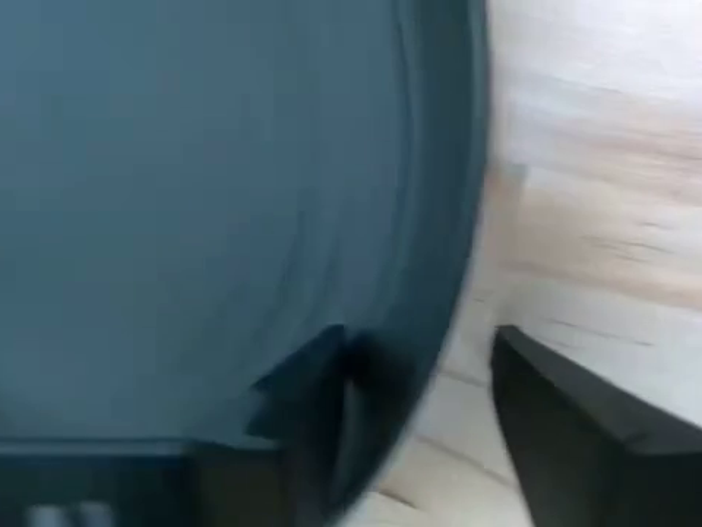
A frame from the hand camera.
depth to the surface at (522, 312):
107 millimeters.
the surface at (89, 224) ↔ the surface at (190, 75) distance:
51 millimeters.
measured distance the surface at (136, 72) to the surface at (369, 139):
66 millimeters.
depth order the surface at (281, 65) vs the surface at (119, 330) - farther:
The surface at (119, 330).
